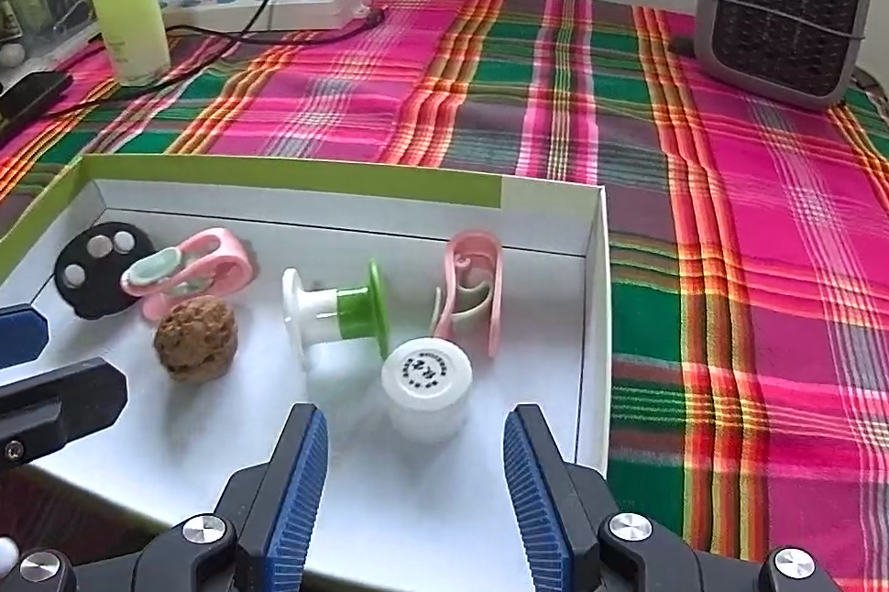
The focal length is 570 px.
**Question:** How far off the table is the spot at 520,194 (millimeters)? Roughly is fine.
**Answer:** 30

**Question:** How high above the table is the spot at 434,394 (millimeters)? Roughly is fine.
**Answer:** 20

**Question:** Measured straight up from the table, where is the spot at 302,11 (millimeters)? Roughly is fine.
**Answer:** 17

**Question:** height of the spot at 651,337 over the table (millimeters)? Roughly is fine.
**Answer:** 0

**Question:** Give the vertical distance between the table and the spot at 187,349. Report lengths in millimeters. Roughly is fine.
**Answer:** 21

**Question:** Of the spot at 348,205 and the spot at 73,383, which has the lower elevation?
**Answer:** spot at 348,205

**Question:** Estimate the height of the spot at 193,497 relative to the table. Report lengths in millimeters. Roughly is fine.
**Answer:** 0

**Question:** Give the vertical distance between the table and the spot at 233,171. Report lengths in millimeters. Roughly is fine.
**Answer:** 29

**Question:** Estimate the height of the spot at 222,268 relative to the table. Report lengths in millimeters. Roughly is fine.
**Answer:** 15

